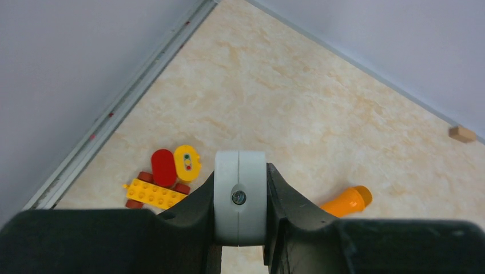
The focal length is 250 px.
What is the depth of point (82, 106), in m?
0.420
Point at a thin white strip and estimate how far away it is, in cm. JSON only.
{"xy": [52, 189], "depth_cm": 40.5}
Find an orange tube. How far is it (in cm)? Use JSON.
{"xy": [354, 199], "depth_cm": 46.3}
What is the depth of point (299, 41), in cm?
61.3
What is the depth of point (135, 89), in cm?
48.8
